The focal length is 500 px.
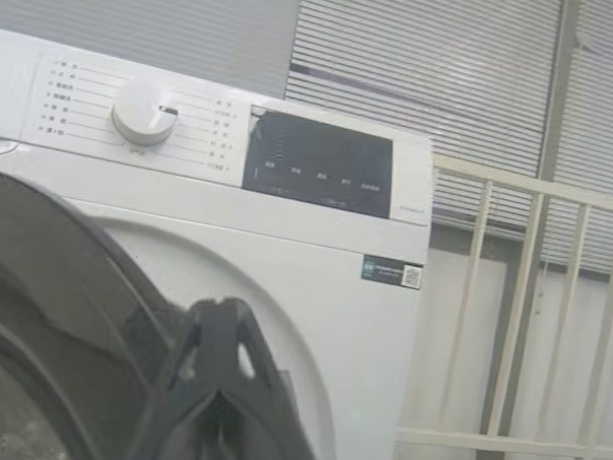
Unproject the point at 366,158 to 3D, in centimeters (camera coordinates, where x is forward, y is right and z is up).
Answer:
(49.7, 5.7, 6.8)

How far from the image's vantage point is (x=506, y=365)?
5.120ft

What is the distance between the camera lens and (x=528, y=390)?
1.610 m

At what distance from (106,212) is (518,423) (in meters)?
1.554

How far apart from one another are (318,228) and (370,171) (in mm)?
80

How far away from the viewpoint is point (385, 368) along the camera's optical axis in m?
0.494

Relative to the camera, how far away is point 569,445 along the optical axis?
5.429 ft

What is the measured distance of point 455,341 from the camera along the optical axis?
1.526 metres

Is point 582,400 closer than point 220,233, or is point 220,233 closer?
point 220,233

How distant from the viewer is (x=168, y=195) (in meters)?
0.418

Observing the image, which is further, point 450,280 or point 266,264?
point 450,280

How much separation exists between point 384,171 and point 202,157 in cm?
17.9

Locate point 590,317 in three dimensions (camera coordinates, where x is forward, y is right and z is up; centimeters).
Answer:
(164.6, 84.5, -26.3)

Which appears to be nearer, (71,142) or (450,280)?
(71,142)

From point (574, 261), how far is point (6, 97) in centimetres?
154.9

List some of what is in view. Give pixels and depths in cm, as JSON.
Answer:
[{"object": "white railing", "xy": [598, 296], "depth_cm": 164.6}]

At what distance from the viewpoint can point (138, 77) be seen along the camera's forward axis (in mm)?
406

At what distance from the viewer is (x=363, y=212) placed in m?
0.489
